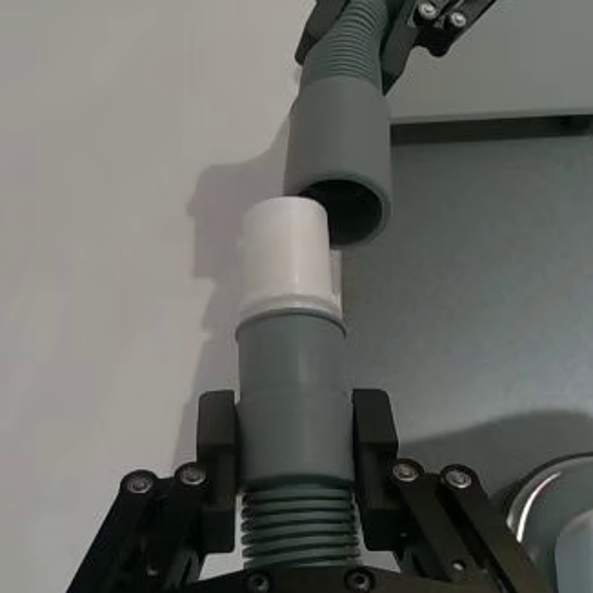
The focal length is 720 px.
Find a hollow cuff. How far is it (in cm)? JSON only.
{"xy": [337, 151], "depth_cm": 20.1}
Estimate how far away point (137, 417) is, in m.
0.27
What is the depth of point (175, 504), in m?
0.15
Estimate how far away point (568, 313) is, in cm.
110.7
